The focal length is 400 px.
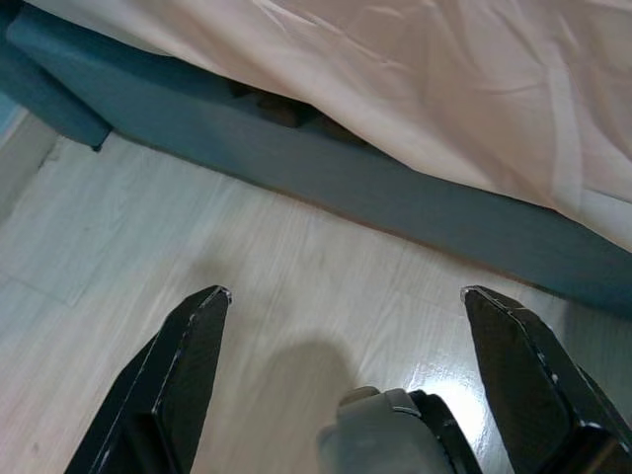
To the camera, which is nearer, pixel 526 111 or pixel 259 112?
pixel 526 111

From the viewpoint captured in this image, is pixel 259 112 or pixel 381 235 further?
pixel 381 235

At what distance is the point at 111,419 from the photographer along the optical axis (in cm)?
6.7

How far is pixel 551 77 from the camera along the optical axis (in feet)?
0.563

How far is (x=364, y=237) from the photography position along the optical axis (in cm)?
53.5

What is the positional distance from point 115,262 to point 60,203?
0.139 m

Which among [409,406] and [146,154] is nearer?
[409,406]

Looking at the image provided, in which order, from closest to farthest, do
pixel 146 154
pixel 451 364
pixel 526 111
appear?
1. pixel 526 111
2. pixel 451 364
3. pixel 146 154

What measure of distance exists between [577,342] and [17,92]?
0.764 m

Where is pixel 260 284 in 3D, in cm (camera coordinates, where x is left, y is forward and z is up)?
(7.8, 53.0, -6.3)

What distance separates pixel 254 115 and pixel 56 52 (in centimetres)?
22.5

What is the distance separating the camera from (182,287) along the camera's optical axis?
54.2 cm

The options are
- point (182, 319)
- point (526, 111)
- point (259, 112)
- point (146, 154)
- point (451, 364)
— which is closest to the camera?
point (182, 319)

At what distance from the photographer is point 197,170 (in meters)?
0.594

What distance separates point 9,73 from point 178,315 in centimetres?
54.0

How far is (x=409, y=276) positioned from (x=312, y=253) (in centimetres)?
12.9

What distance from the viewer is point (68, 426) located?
49.7cm

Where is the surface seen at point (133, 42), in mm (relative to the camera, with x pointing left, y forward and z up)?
(137, 294, 144)

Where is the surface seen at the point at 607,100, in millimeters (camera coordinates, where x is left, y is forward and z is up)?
(-123, 169, 58)

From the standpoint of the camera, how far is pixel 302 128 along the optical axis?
318 mm

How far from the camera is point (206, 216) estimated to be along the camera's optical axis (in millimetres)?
571

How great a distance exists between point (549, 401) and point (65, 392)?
0.600 metres

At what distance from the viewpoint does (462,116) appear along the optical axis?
0.211m
